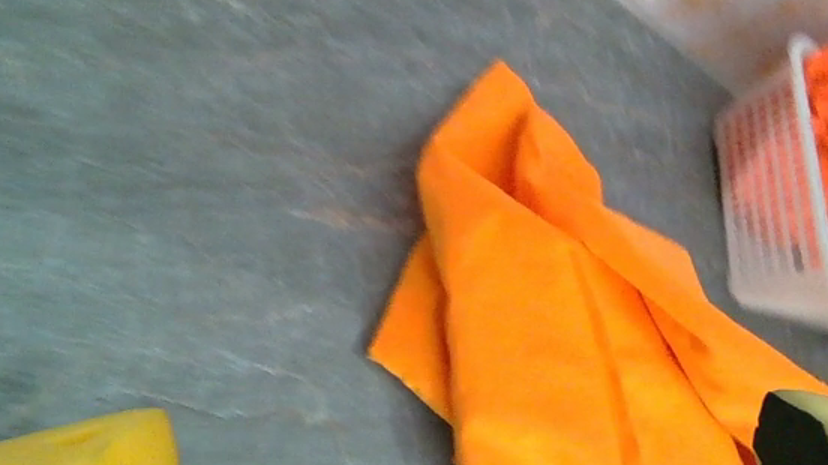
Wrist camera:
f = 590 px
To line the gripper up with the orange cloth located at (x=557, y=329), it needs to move 49 mm right.
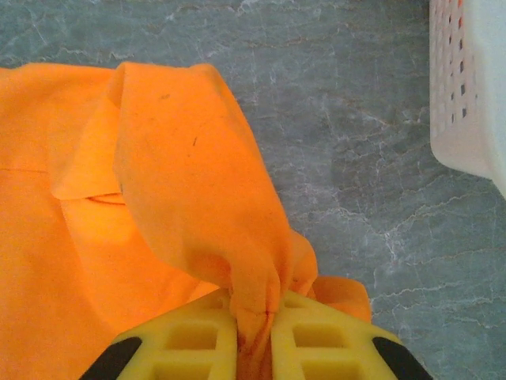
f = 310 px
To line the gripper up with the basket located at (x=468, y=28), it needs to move 70 mm right.
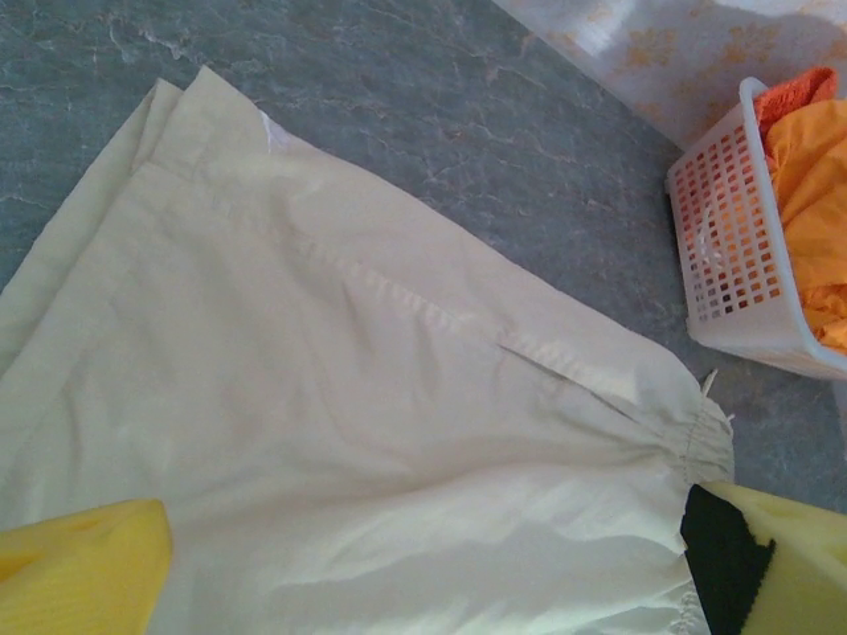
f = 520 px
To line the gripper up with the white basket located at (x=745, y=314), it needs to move 268 mm right.
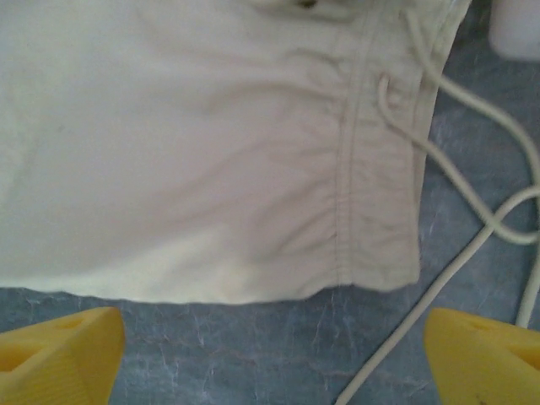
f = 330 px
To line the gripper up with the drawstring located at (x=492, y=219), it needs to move 134 mm right.
